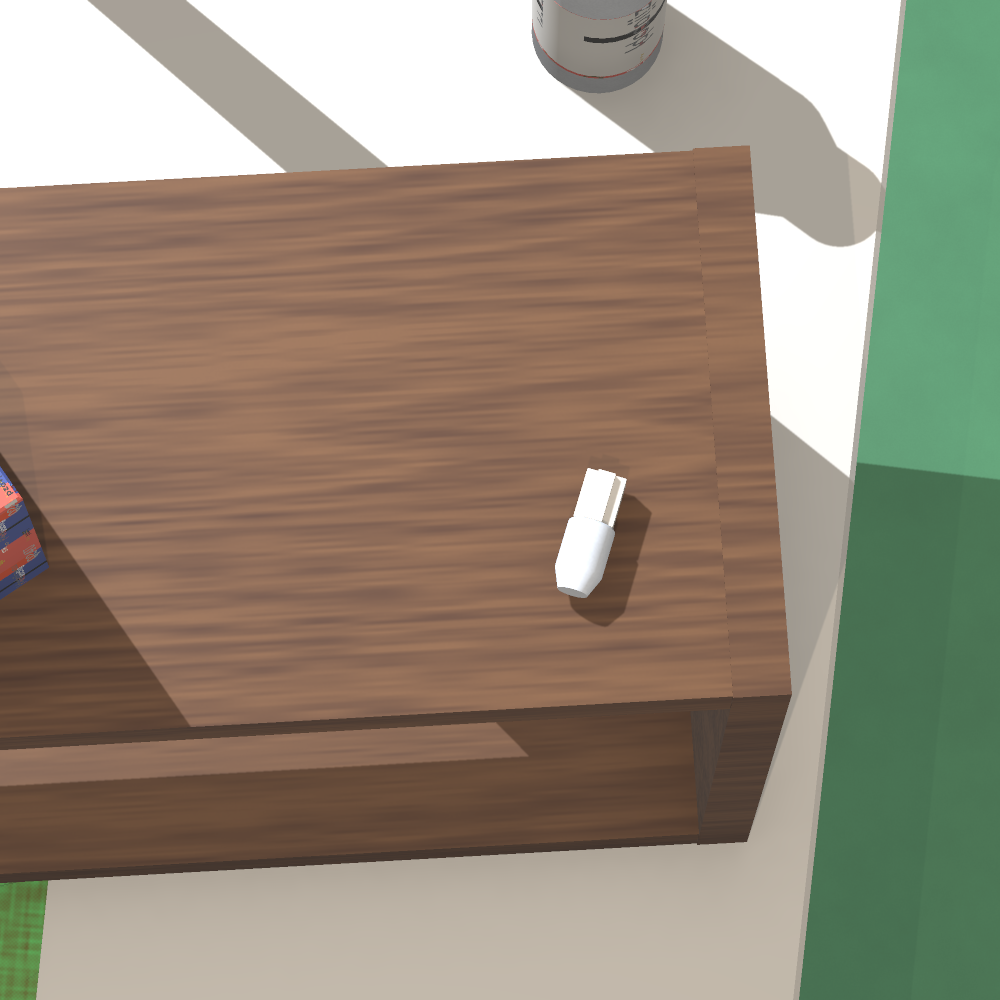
Q1. the surface at (615, 747) further from lens than the surface at (9, 467)
A1. yes

Q2. So which is further, the surface at (459, 549) or the surface at (934, 585)?
A2. the surface at (934, 585)

Q3. Guess how far the plug seen at (589, 534) is from the lens.
A3. ~4.2 feet

